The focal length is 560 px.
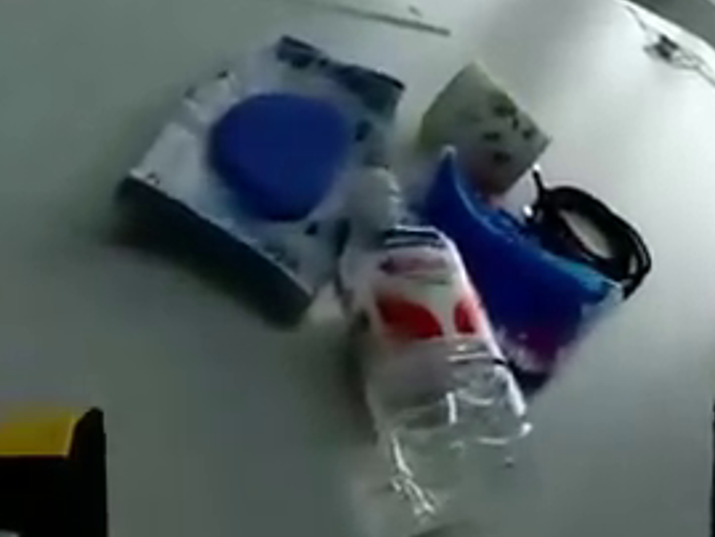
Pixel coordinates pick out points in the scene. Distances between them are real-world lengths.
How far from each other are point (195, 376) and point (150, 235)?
3.03 inches

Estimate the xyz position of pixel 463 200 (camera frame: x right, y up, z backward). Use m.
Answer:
(0.062, 0.039, -0.325)

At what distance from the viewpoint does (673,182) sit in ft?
1.889

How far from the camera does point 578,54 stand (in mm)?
742

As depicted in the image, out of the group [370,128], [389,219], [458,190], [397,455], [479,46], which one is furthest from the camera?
[479,46]

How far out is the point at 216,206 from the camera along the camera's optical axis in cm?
28.3

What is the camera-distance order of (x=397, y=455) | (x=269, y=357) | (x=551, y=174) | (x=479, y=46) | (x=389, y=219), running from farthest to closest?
(x=479, y=46) > (x=551, y=174) > (x=389, y=219) > (x=269, y=357) > (x=397, y=455)

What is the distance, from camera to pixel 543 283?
0.304 metres

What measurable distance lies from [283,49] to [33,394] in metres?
0.295

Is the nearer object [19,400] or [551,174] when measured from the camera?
[19,400]

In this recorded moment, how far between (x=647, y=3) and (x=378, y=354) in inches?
104.39

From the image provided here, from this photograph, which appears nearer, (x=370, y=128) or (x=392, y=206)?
(x=392, y=206)

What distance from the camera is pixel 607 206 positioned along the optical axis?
0.467 metres

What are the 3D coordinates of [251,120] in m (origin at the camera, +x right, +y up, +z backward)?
(-0.064, 0.087, -0.324)

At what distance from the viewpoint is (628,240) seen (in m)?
0.418

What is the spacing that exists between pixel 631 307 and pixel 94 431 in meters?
0.374

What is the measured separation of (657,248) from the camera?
1.491ft

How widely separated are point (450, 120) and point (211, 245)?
0.667 feet

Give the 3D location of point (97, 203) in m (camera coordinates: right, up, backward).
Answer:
(-0.130, 0.028, -0.259)

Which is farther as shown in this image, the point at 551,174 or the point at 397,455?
the point at 551,174

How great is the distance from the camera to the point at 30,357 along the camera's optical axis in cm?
19.8

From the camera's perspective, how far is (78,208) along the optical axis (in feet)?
0.825

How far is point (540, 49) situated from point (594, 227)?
36.8 cm
